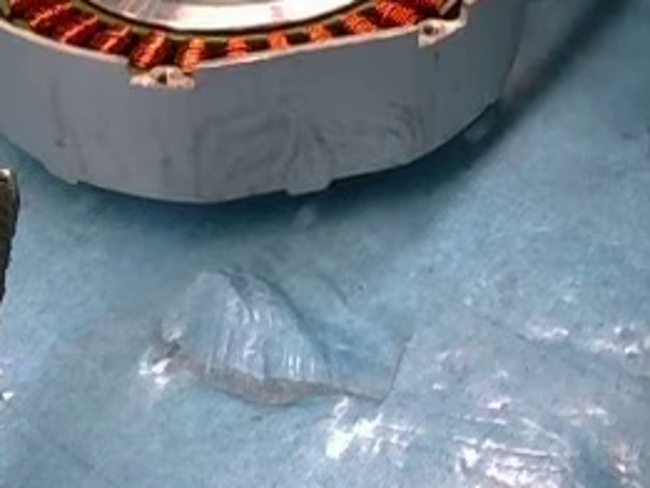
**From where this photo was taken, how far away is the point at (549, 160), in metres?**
0.155

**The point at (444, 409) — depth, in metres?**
0.126

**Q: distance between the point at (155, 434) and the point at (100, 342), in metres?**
0.016

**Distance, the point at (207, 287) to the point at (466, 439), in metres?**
0.040

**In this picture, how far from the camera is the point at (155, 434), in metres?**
0.123

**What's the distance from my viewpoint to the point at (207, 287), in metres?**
0.137

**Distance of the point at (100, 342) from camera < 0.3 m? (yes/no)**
yes

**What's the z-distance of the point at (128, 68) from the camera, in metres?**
0.119

